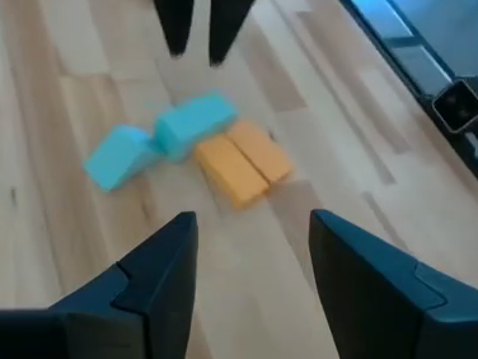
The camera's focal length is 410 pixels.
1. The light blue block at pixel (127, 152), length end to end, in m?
Roughly 0.054m.
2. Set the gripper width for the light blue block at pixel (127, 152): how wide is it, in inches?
About 1.3in across.
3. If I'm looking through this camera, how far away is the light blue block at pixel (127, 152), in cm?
Depth: 29.9cm.
